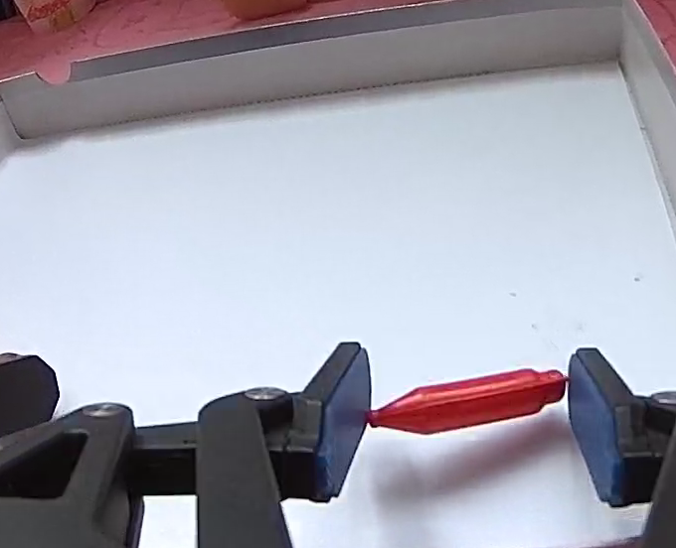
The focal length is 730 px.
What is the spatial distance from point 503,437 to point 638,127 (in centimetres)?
13.3

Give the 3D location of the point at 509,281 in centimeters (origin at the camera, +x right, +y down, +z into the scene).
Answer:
(4.9, 0.2, 20.8)

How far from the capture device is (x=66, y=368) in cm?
22.5

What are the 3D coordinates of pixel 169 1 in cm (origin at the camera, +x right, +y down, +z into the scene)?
(-11.7, -17.7, 46.4)

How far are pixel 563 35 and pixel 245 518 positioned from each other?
25.5cm

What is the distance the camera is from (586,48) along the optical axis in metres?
0.276

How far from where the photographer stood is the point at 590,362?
0.411ft

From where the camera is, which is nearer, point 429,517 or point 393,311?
point 429,517

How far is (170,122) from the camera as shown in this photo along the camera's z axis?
1.057ft

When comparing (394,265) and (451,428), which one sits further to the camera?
(394,265)

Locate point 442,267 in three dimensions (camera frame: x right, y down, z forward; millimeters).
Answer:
(31, -2, 218)

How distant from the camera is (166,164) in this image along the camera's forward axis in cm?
29.7

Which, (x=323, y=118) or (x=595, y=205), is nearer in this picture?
(x=595, y=205)

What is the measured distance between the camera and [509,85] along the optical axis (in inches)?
11.03

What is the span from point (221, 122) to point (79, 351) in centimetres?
12.6

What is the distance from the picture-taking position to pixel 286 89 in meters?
0.311

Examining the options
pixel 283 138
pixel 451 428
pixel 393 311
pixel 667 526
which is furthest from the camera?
pixel 283 138

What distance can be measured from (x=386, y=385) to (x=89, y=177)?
0.178 m

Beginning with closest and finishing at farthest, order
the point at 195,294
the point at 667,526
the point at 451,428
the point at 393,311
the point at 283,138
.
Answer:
the point at 667,526 < the point at 451,428 < the point at 393,311 < the point at 195,294 < the point at 283,138

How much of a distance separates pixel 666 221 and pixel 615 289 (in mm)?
33

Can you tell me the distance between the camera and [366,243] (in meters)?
0.235

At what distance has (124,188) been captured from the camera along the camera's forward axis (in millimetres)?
292

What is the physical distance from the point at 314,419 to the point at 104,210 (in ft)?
0.674
